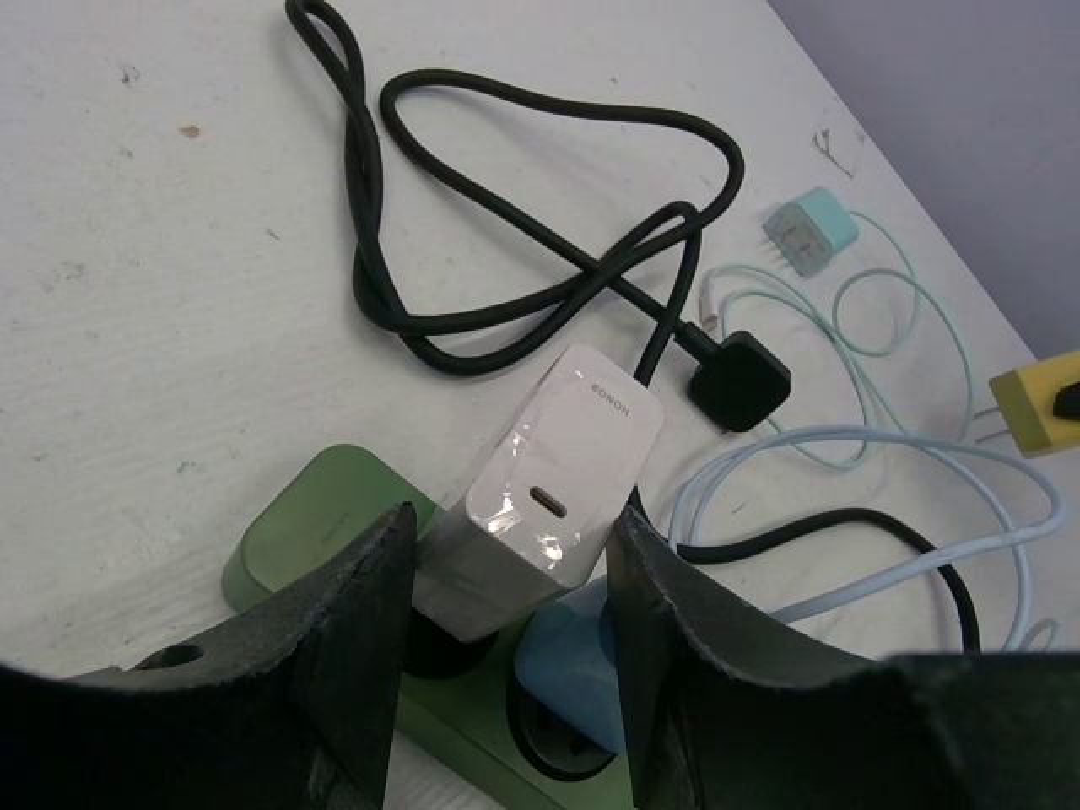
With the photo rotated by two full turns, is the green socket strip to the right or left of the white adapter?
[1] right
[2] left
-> [2]
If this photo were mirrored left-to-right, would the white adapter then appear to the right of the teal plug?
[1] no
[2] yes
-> [2]
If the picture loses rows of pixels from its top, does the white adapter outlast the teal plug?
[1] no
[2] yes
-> [2]
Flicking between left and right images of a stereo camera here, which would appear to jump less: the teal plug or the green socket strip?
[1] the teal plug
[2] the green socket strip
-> [1]
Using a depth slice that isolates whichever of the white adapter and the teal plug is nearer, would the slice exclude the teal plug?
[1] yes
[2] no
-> [1]
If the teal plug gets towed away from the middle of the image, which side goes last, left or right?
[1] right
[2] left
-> [2]
